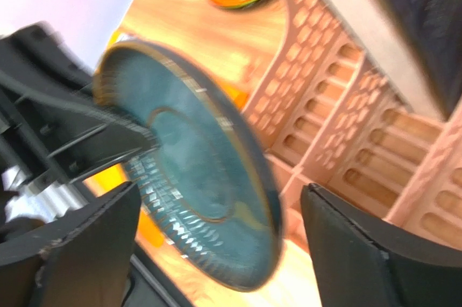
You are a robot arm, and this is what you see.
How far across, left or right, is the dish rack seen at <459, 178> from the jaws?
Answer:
211 mm to the right or so.
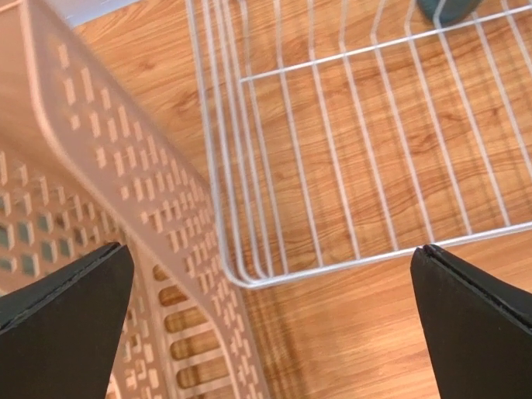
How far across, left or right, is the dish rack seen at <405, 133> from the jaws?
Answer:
122 mm to the right or so.
